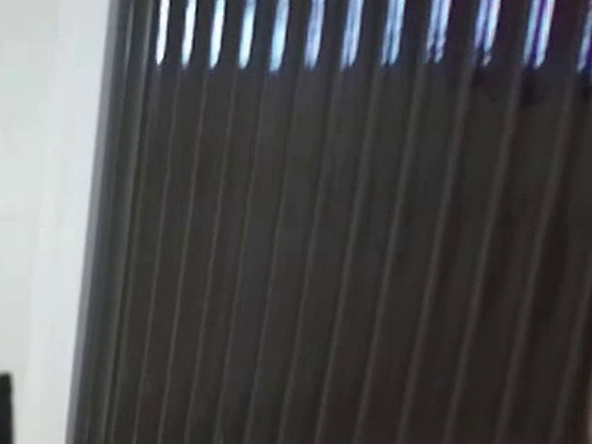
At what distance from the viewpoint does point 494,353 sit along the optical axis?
0.22 metres

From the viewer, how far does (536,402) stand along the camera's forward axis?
0.695ft

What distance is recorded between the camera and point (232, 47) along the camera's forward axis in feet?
0.90

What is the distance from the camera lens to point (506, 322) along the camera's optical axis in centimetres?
21.7

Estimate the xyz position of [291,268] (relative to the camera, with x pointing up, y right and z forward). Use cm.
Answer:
(-1.1, -0.2, 26.1)

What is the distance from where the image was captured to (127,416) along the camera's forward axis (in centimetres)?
30.9

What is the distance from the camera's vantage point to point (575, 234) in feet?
0.68

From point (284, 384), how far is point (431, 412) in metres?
0.04

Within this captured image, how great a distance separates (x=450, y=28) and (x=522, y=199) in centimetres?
3.8

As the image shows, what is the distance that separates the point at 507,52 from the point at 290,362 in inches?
3.48

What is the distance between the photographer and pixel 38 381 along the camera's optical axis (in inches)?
13.47

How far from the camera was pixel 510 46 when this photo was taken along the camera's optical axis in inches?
8.52

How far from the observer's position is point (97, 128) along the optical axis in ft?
1.04

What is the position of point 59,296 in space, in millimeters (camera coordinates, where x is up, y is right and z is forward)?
(-23, -75, 334)

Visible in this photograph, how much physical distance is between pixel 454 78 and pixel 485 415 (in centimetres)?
6.7

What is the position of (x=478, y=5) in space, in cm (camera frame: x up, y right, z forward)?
(4.2, 3.4, 22.1)

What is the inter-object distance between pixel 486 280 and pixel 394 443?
0.04 meters

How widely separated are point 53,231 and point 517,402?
0.17 metres
